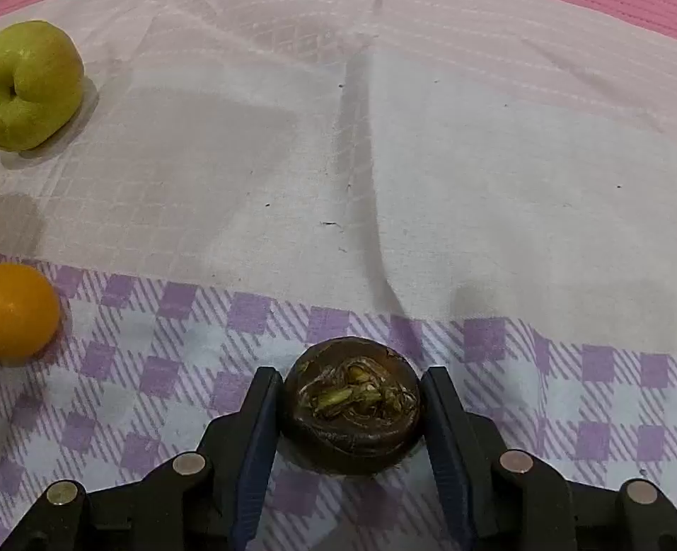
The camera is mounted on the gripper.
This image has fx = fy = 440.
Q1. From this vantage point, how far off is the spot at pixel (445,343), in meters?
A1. The spot at pixel (445,343) sits about 0.129 meters away.

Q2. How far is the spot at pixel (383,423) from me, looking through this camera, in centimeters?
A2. 10.3 centimeters, roughly.

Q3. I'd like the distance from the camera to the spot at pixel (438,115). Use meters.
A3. Estimated at 0.170 meters.

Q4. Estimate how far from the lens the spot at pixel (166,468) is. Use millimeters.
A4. Roughly 76 millimeters.

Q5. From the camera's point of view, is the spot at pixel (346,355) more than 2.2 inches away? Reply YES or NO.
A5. YES

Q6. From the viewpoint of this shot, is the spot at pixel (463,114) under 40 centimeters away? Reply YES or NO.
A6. YES

